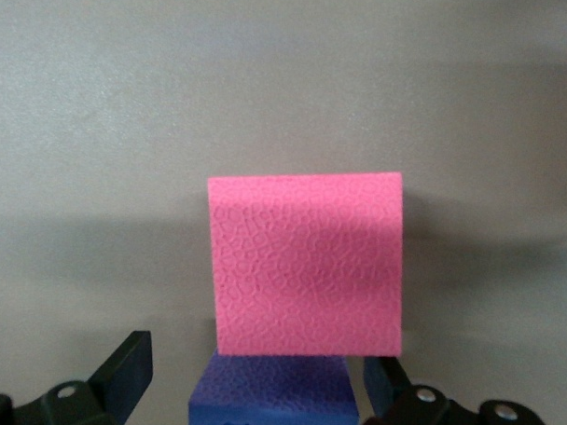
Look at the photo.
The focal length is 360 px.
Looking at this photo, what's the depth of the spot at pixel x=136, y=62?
16.9 cm, roughly.
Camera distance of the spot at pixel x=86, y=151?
17.5 cm.
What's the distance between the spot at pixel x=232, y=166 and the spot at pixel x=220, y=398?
Approximately 9.8 cm.
